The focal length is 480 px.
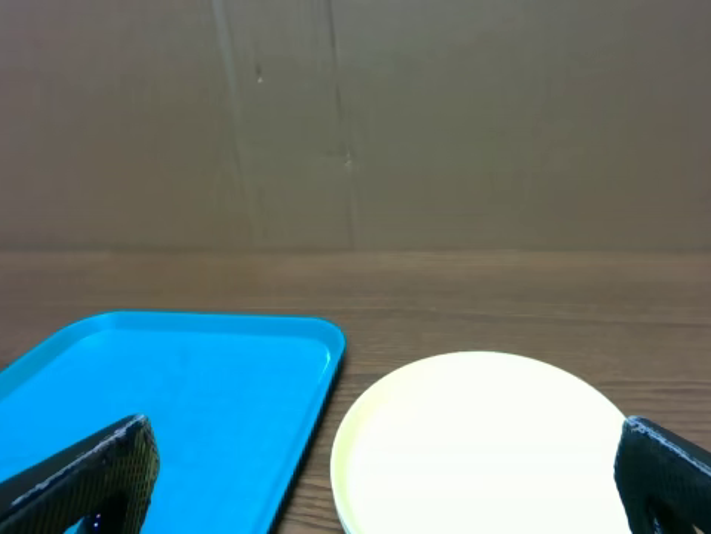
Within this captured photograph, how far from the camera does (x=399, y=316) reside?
19.32 inches

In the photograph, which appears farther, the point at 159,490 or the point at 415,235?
the point at 415,235

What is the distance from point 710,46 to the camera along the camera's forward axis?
46.5cm

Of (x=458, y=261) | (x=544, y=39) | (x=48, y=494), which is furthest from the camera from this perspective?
(x=458, y=261)

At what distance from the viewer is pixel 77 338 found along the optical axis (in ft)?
1.65

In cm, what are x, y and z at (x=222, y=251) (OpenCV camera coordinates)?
(-18.9, -2.3, 70.4)

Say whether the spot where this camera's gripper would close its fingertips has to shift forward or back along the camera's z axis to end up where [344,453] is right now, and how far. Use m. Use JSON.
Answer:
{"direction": "forward", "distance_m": 0.209}

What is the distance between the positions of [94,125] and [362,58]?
38.5cm

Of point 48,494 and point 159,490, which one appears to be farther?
point 159,490

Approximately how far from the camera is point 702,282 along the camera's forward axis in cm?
48.1

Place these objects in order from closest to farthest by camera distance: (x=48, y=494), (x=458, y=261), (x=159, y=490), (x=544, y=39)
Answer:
1. (x=48, y=494)
2. (x=159, y=490)
3. (x=544, y=39)
4. (x=458, y=261)

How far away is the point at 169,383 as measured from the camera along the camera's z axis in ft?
1.39

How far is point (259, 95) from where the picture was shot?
1.965 feet

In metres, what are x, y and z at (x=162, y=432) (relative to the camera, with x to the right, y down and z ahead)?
(-0.145, 0.125, 0.371)

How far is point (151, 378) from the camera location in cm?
43.4

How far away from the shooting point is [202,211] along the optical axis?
0.69 metres

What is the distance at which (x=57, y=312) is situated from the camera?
580 mm

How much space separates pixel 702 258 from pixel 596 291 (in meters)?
0.16

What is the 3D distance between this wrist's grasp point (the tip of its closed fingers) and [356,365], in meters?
0.33

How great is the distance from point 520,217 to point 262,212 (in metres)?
0.34

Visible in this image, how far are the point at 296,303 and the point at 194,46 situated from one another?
1.111ft

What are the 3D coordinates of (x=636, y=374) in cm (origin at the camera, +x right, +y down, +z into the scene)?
(22.5, 8.6, 37.0)

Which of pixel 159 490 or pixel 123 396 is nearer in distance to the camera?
pixel 159 490

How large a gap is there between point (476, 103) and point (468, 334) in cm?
27.1

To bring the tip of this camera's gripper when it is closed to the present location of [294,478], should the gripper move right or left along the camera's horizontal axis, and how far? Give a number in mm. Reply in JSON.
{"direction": "left", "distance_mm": 45}

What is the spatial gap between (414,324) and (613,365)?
0.18 m

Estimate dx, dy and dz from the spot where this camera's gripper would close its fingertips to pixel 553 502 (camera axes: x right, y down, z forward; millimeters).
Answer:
(109, 101, 176)
